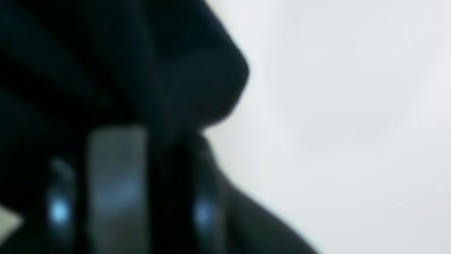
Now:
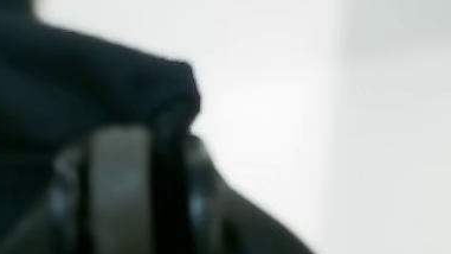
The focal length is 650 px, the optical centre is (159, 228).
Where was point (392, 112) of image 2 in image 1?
out of view
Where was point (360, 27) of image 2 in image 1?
out of view
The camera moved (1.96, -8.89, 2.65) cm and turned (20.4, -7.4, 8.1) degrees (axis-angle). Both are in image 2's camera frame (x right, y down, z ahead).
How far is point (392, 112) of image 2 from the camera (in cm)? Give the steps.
Same point in image 1: out of view, so can't triangulate
Depth ≈ 23.4 cm
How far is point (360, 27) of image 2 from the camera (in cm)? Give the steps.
Same point in image 1: out of view, so can't triangulate
Depth ≈ 24.1 cm
